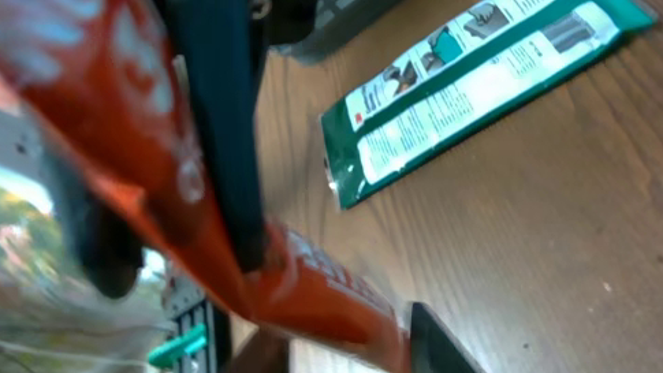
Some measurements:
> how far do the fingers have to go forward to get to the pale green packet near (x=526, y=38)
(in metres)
About 0.328 metres along the axis.
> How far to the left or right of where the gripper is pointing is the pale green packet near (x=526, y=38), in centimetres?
Should be 15.8 centimetres right.
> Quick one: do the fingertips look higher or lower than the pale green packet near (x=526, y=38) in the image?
The fingertips are lower in the image.
